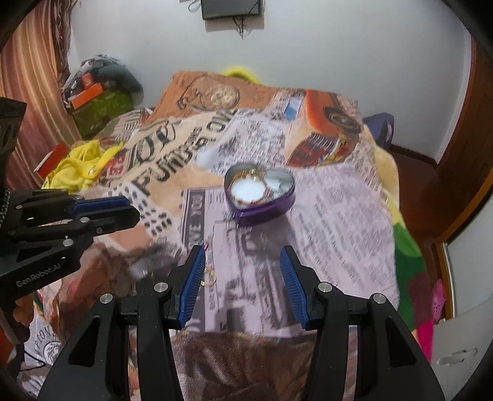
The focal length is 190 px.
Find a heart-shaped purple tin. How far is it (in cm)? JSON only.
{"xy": [278, 199], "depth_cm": 23.5}
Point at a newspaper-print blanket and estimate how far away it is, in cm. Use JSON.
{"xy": [344, 227], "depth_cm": 22.5}
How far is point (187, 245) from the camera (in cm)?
22.4
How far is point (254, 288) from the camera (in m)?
0.178
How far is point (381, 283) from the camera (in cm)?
16.2
